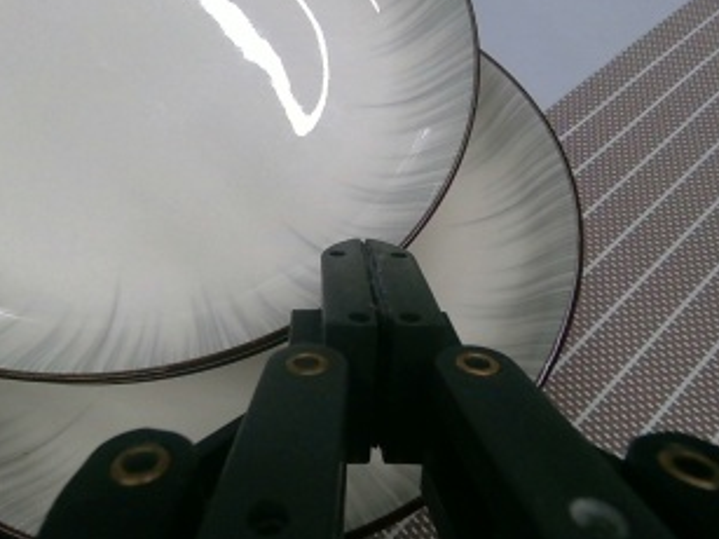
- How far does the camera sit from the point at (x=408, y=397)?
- 80 mm.
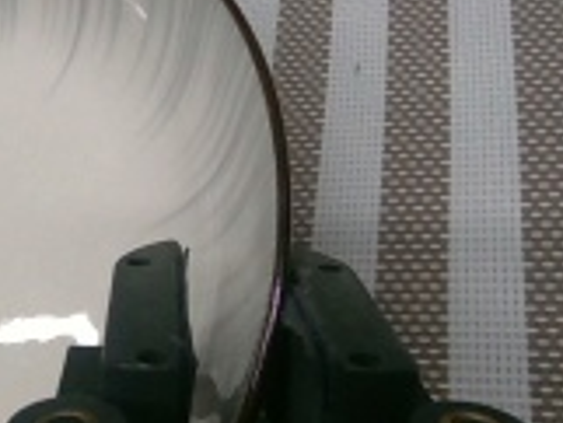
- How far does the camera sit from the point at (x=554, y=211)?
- 131 mm.
